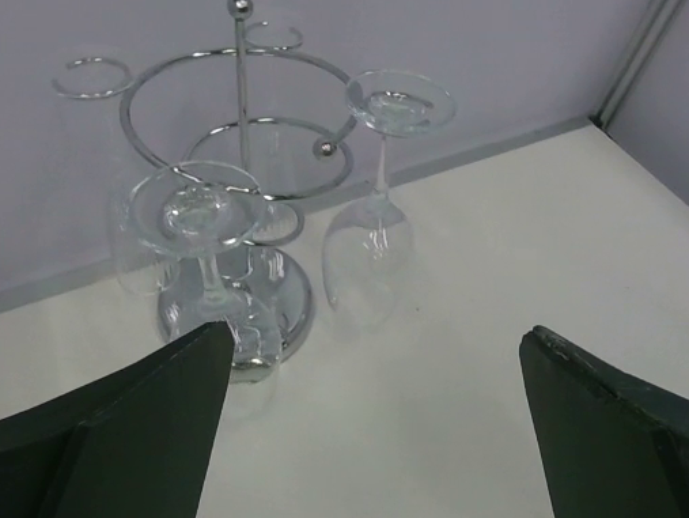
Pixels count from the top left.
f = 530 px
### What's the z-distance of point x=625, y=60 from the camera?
30.3 inches.

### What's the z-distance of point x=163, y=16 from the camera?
16.3 inches.

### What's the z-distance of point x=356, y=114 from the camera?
12.7 inches.

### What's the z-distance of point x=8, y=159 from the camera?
17.1 inches.

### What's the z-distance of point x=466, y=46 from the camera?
23.5 inches.

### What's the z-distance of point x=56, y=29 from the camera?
15.2 inches.

